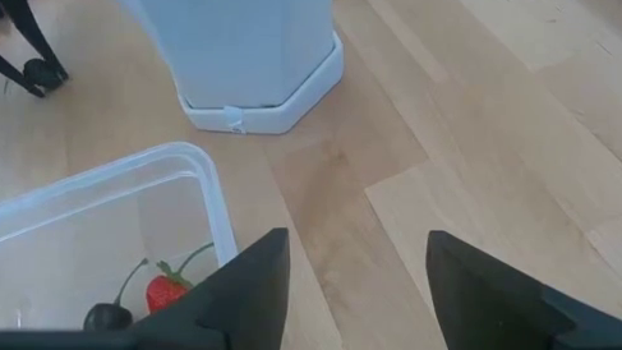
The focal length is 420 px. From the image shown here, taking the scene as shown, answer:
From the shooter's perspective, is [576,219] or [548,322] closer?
[548,322]

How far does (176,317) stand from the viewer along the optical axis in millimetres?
63

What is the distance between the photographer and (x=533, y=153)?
9.72 inches

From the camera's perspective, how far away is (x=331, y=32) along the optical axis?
0.922ft

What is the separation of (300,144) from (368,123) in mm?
47

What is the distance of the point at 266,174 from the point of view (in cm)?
27.4

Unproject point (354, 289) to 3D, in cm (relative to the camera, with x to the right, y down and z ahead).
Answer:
(2.3, 6.1, 22.3)

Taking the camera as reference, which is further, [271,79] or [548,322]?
[271,79]

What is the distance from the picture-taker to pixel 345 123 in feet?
0.933

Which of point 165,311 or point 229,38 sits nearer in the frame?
point 165,311

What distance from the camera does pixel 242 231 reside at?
255 mm

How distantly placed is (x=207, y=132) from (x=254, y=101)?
0.177 ft

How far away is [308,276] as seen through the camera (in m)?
0.232

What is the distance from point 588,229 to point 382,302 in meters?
0.116

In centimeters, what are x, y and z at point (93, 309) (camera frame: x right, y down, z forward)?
(-11.5, 7.1, 22.1)

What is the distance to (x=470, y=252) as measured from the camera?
0.297 feet

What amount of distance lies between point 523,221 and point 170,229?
0.659 ft

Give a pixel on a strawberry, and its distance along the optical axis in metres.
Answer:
(167, 284), 0.227 metres
